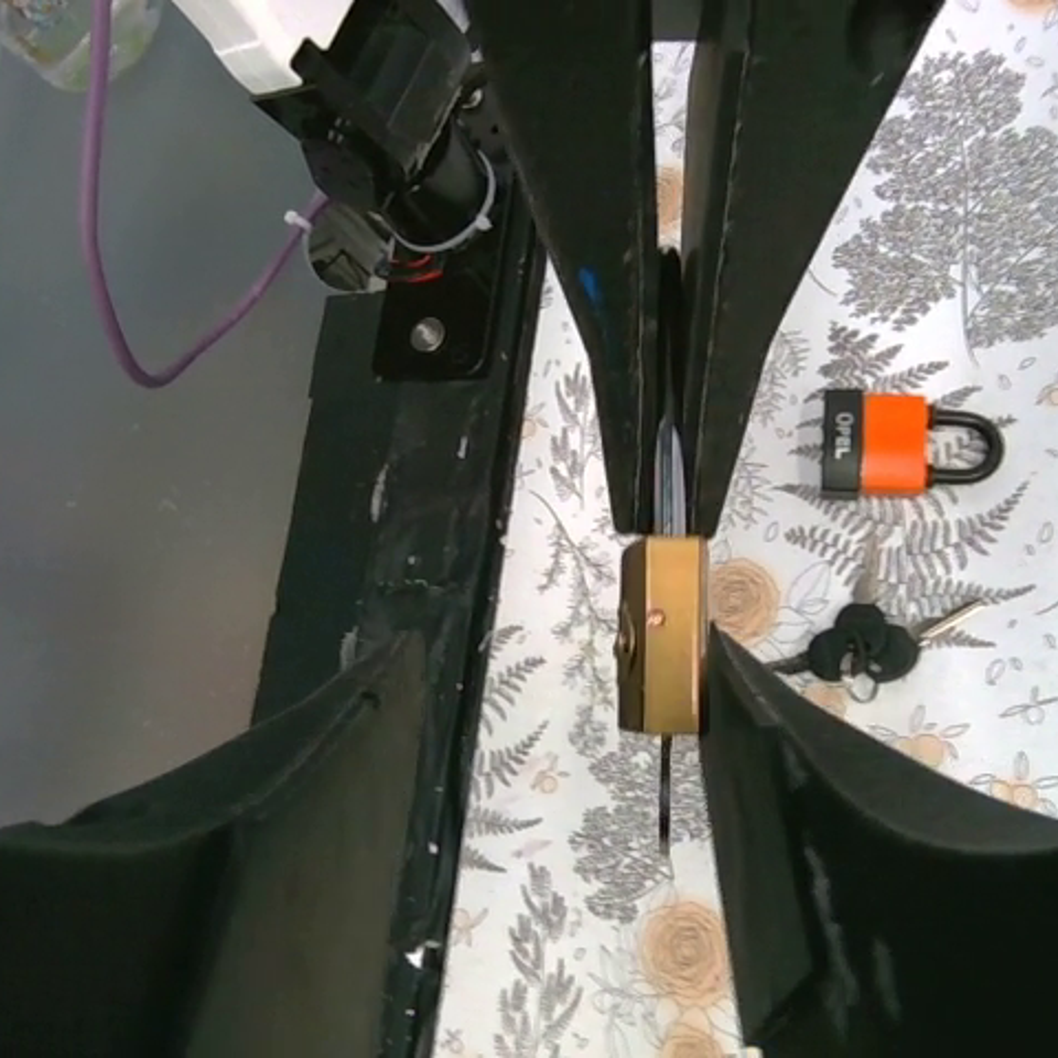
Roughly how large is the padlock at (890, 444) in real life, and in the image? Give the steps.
Physical span ≈ 7.3 cm
Edge pixels: (823, 444), (1003, 444)
Apparent span = 1003 - 823 = 180 px
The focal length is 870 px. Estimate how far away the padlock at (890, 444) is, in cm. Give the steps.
Depth = focal length · physical span / apparent span = 870 · 7.3 / 180 = 35.3 cm
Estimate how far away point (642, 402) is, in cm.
11.7
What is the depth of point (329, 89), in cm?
34.6
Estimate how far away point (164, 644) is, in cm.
48.8
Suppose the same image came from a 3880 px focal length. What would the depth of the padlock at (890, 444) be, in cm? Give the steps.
Depth = focal length · physical span / apparent span = 3880 · 7.3 / 180 = 157.4 cm
